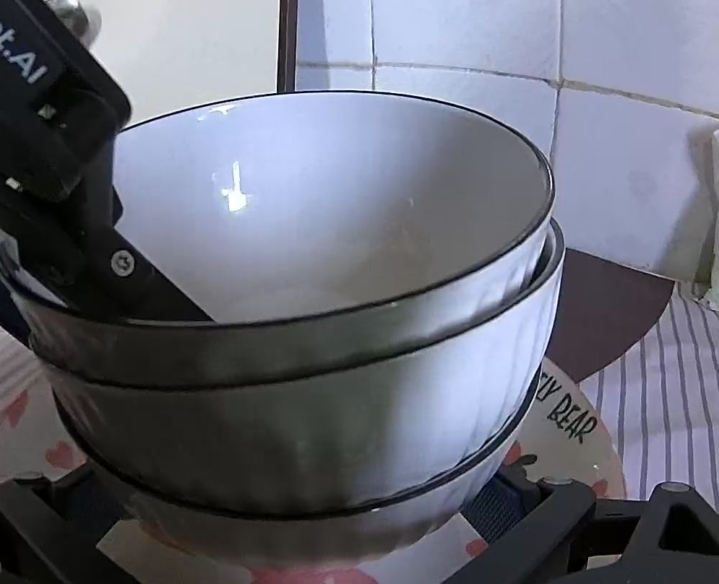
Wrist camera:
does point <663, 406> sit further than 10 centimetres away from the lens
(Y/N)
Y.
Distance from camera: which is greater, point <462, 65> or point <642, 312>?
Point <462, 65>.
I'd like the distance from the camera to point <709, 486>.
About 19.0 centimetres.
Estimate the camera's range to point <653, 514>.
About 7.5 centimetres.
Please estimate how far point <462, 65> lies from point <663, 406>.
About 28.3 centimetres.
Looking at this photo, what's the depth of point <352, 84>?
About 42.8 centimetres.
